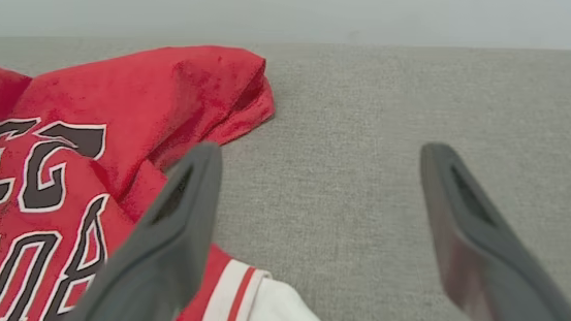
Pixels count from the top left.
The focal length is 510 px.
which nearer the spot at pixel [229, 256] vs the spot at pixel [67, 60]: the spot at pixel [229, 256]
front-most of the spot at pixel [155, 309], the spot at pixel [401, 70]: the spot at pixel [155, 309]
farther of the spot at pixel [413, 99] and the spot at pixel [147, 125]: the spot at pixel [413, 99]
the spot at pixel [257, 27] z distance from camera: 65.3cm
range the spot at pixel [413, 99] to the spot at pixel [229, 256]: 18.4cm
